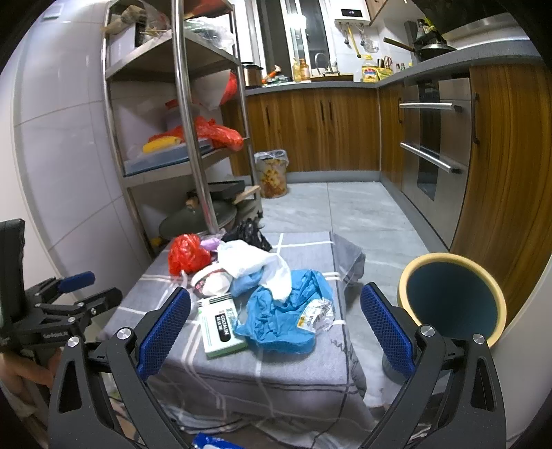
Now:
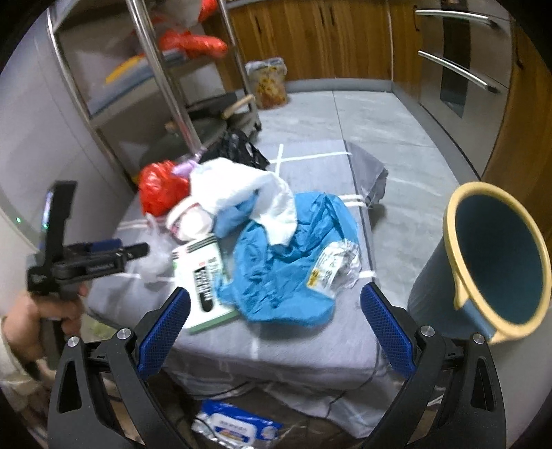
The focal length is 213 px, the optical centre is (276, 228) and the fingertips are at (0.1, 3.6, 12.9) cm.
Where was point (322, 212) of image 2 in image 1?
[308, 282]
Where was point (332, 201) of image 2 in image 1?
[316, 275]
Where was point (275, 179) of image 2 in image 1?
[278, 259]
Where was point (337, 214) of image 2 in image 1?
[319, 283]
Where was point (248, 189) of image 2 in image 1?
[259, 264]
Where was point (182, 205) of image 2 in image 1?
[205, 270]
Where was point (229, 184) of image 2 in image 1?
[246, 259]
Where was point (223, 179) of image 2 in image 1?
[242, 255]
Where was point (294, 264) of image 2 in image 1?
[288, 313]
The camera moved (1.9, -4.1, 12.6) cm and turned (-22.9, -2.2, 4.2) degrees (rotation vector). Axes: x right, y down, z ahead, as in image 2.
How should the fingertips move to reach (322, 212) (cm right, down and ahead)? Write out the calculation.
Match in image 1: (308, 282)
Lens distortion: too large to triangulate
Estimated depth: about 25.5 cm
Right of the camera = (x - centre x) * depth / focal length = (322 - 276) * 25.5 / 213 = 5.5 cm
Down from the camera = (y - centre y) * depth / focal length = (212 - 228) * 25.5 / 213 = -1.9 cm
Offset = (right, down, depth) - fingertips = (5.5, -1.9, 25.5) - (0.1, 3.6, 12.9) = (5.4, -5.5, 12.6) cm
Between the fingers? no
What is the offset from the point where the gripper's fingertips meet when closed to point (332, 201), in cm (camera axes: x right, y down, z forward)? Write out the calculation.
Match in image 1: (316, 275)
Lens distortion: too large to triangulate
Estimated depth: about 25.3 cm
Right of the camera: about 6.9 cm
Down from the camera: about -3.2 cm
Offset = (right, down, depth) - fingertips = (6.9, -3.2, 25.3) - (0.1, 3.6, 12.9) = (6.8, -6.8, 12.4) cm
Between the fingers? no
